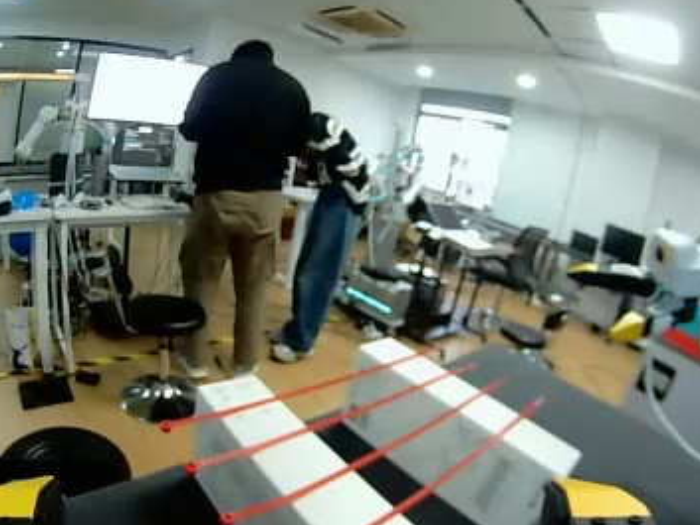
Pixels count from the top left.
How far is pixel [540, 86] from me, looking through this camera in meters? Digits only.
4.09

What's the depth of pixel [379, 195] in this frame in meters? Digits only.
3.02

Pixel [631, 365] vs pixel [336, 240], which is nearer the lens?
pixel [336, 240]

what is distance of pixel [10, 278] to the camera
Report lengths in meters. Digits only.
2.34

